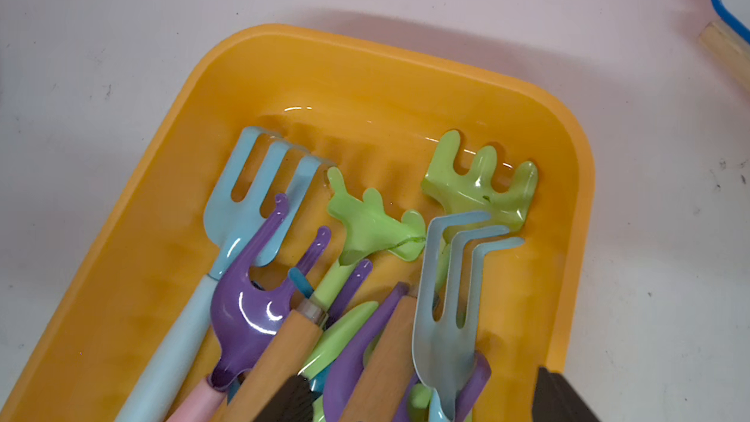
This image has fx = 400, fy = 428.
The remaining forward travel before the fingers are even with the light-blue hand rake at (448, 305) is 10 cm.
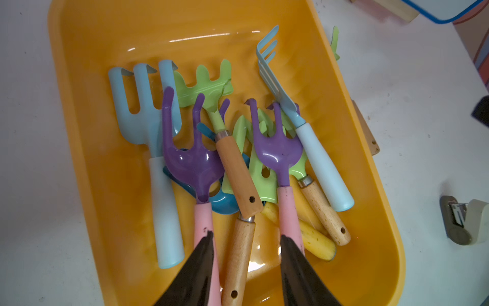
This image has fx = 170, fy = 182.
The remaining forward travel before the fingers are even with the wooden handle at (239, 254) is 5 cm.
